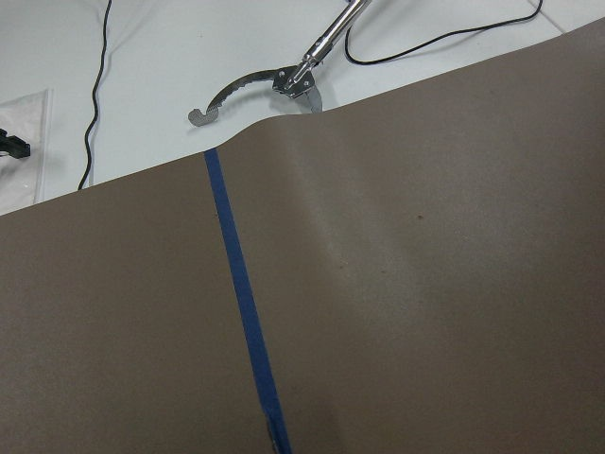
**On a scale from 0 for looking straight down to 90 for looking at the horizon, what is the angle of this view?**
33°

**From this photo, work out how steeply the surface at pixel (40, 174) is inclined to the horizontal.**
0°

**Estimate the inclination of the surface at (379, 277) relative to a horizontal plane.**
1°

